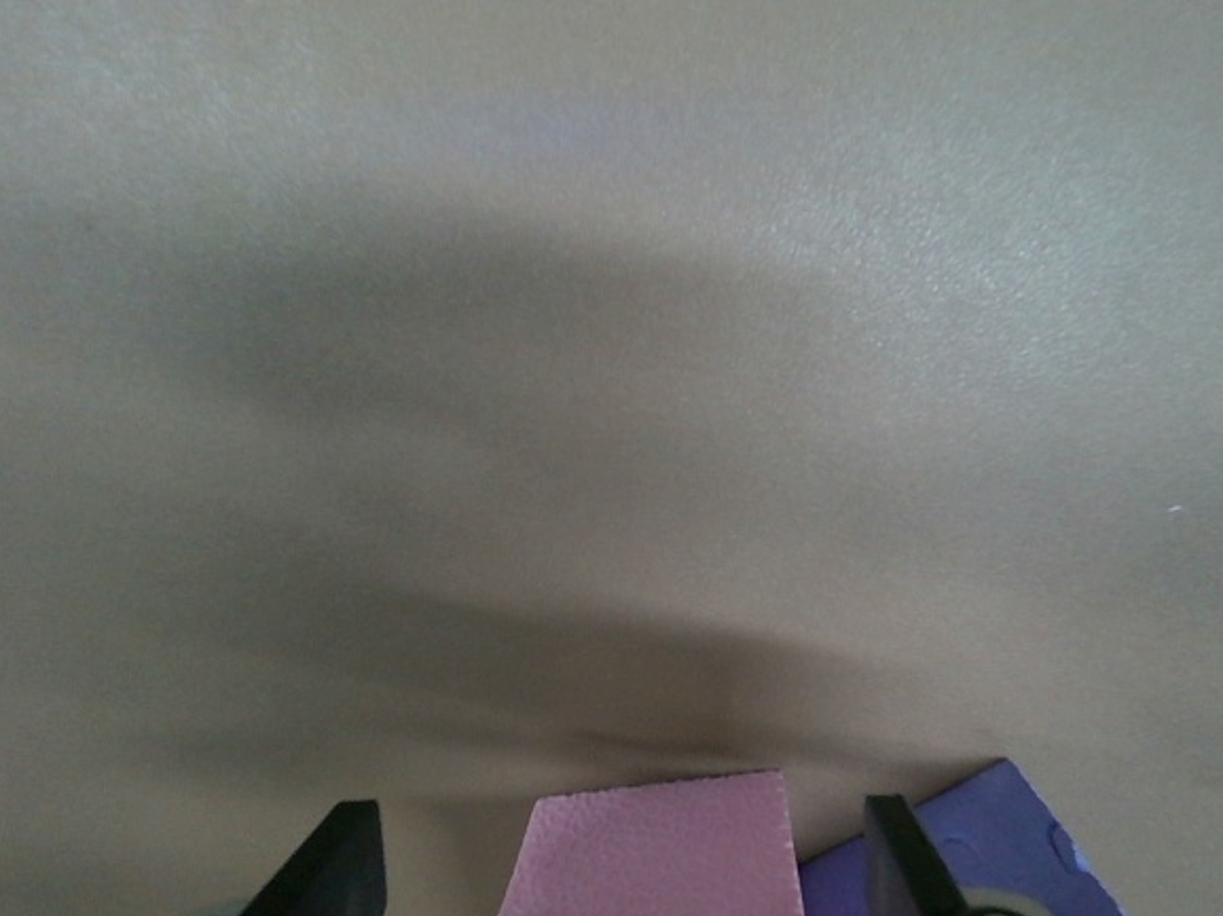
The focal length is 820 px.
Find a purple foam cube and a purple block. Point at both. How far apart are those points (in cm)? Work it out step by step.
Purple foam cube: at (654, 898), depth: about 15.9 cm
Purple block: at (1001, 840), depth: about 17.2 cm
Difference in the image plane: about 7.3 cm
Depth difference = 17.2 - 15.9 = 1.3 cm
Distance = sqrt(difference in the image plane^2 + depth difference^2) = sqrt(7.3^2 + 1.3^2) = 7.4 cm
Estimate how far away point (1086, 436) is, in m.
0.173
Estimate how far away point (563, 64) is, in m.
0.156
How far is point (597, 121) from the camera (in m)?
0.159
